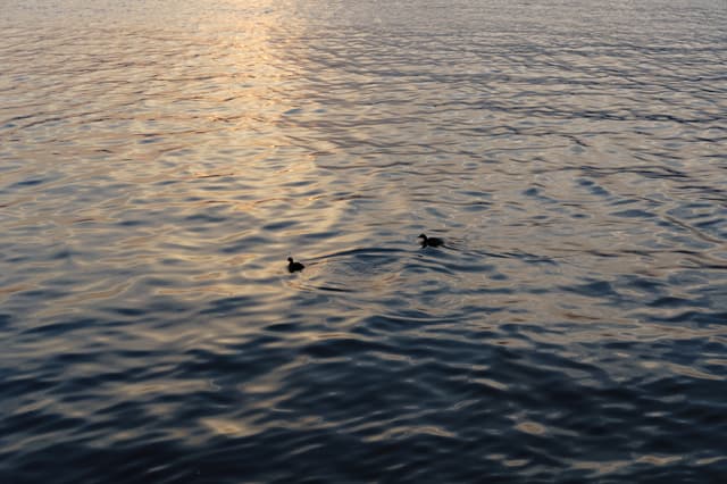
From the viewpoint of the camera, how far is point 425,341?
12.8 meters

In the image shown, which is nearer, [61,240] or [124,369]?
[124,369]

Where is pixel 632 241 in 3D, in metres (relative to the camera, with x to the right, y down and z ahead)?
(5.53, -0.01, 17.27)

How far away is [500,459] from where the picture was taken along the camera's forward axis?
9.76 meters

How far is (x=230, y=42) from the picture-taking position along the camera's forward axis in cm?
5503

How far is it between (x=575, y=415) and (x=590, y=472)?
4.11 ft

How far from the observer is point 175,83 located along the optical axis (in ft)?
125

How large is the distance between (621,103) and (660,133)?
5.05 m

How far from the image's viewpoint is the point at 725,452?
32.2 ft

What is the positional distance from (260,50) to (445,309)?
39954 mm

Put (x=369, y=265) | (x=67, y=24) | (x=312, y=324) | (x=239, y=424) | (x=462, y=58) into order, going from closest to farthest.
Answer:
(x=239, y=424), (x=312, y=324), (x=369, y=265), (x=462, y=58), (x=67, y=24)

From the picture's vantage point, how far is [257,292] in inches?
592

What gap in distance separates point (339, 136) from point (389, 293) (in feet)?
46.2

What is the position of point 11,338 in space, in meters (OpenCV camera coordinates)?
(-5.60, 1.53, 13.36)

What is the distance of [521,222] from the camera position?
18.5m

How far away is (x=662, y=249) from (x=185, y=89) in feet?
83.1

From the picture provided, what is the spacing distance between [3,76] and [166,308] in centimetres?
2976

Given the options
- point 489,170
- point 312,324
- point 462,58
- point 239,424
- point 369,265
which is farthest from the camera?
point 462,58

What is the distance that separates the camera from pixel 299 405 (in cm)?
1106

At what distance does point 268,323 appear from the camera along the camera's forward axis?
13719 millimetres

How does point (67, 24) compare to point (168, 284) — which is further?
point (67, 24)

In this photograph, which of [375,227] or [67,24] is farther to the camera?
[67,24]

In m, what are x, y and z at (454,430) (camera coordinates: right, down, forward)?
(1.13, 2.33, 10.38)
